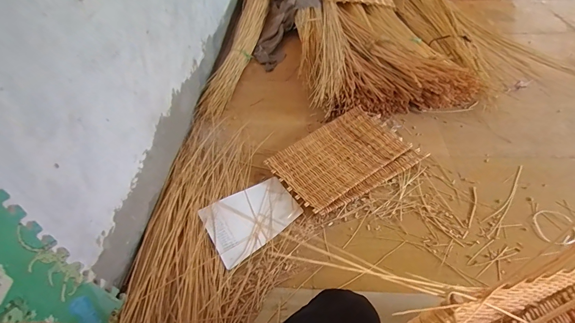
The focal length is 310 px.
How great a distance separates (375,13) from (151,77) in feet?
5.143

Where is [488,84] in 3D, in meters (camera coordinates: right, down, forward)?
(0.985, -0.379, 1.526)

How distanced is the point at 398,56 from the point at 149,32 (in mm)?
1076

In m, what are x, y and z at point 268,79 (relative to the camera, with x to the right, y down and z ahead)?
(-0.108, -0.473, 1.788)

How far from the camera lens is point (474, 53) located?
67.76 inches

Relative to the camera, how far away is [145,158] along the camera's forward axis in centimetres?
110.5

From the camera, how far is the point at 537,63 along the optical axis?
5.577 feet

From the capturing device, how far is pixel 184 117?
141.5 cm

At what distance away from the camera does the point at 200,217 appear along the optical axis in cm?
113.9

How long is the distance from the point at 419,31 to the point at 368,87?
2.709ft

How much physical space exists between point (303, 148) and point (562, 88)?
1344mm

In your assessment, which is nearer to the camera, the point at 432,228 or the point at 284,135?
the point at 432,228

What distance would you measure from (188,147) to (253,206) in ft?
1.484

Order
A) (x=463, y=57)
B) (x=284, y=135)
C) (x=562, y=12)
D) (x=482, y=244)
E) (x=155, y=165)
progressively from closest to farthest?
(x=482, y=244), (x=155, y=165), (x=284, y=135), (x=463, y=57), (x=562, y=12)

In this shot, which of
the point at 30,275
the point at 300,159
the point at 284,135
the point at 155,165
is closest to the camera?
the point at 30,275

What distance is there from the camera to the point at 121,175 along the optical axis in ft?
3.147

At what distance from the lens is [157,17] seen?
3.846ft

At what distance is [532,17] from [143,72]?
2.440 m

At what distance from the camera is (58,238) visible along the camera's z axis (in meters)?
0.707

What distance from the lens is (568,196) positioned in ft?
3.756

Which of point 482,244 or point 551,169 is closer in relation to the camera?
point 482,244

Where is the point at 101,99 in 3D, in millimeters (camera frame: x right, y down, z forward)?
(-520, -174, 868)

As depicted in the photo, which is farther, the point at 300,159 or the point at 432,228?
the point at 300,159
